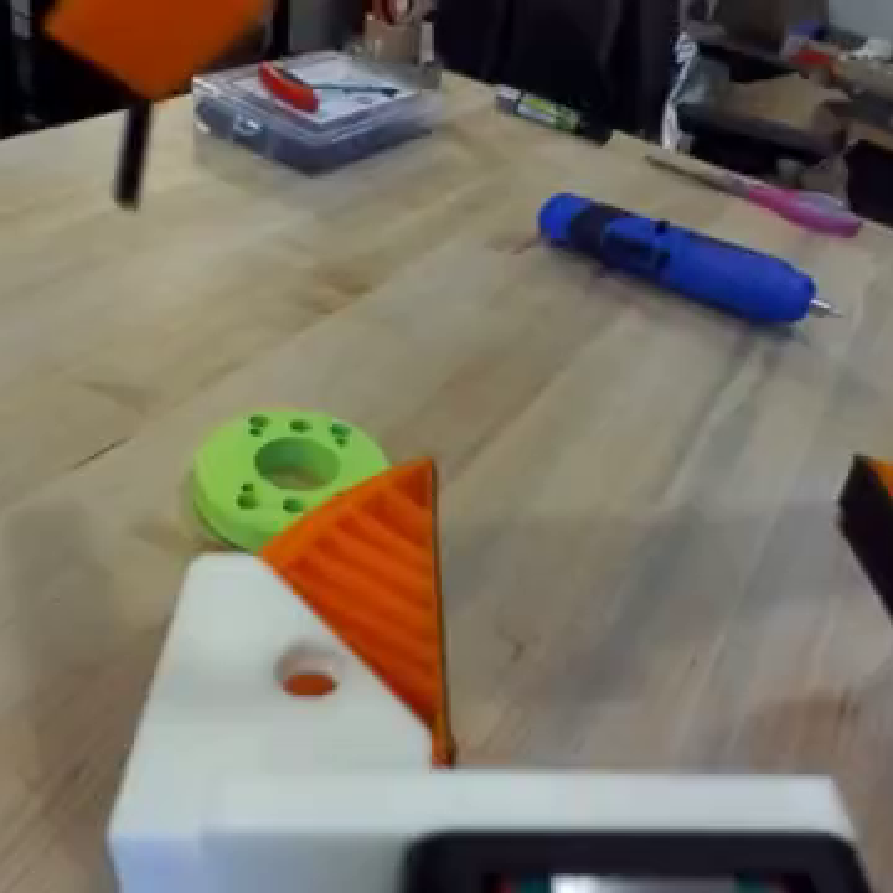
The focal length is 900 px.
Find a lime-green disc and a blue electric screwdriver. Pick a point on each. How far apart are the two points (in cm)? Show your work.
Lime-green disc: pixel (286, 457), depth ≈ 42.6 cm
Blue electric screwdriver: pixel (705, 269), depth ≈ 63.6 cm
Difference in the image plane ≈ 29.5 cm
Depth difference = 63.6 − 42.6 = 21.0 cm
Straight-line distance = √(difference in the image plane² + depth difference²) = √(29.5² + 21.0²) = 36.2 cm
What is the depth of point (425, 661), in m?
0.118
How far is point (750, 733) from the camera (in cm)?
35.7
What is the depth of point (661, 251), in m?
0.648
